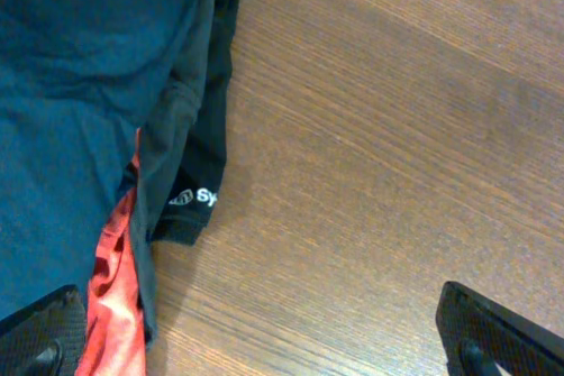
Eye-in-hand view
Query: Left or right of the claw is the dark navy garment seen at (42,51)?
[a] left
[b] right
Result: [a] left
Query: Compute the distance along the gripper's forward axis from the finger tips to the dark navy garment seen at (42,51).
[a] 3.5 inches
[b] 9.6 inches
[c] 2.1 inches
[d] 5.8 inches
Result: [d] 5.8 inches
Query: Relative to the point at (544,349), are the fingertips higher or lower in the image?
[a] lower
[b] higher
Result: [b] higher
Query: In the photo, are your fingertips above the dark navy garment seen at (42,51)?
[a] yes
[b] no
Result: [b] no
